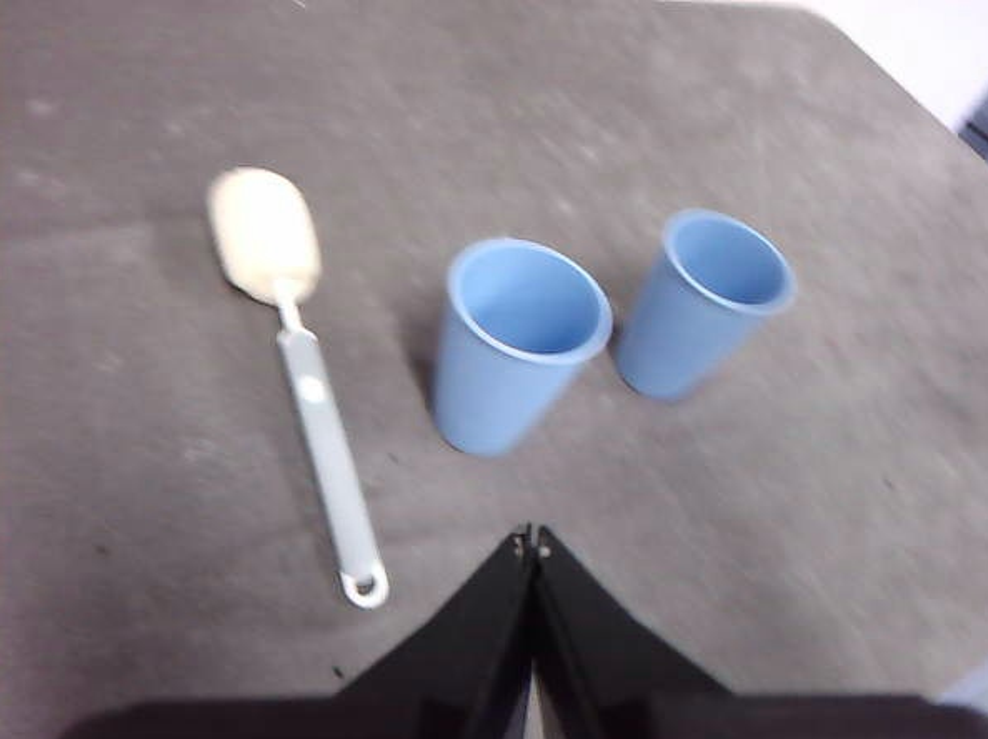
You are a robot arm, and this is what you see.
Estimate the distance between the camera and the cup at pixel (x=527, y=317). [m] Just the number.
0.434
relative position of the grey handle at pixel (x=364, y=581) wrt fingertips in gripper coords
[m] Just the number. Count right and down and forward as positive.
(-0.082, 0.144, 0.205)
Is the arm lined up on the cup at pixel (x=527, y=317), give or take 0.05 meters? Yes or no?
Yes.
